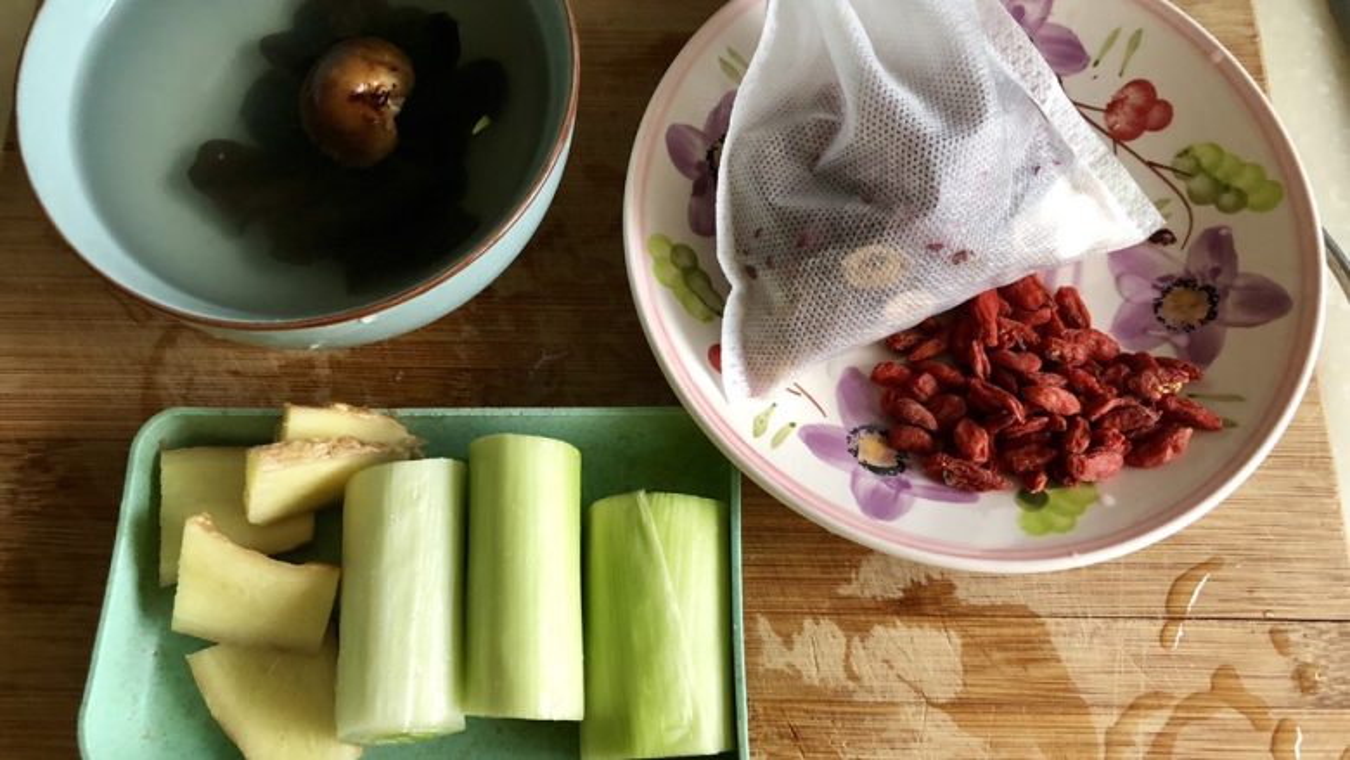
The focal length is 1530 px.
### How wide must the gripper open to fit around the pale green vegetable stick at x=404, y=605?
0.026 m

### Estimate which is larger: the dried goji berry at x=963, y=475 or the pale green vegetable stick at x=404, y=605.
The pale green vegetable stick

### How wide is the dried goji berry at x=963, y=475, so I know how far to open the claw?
0.007 m

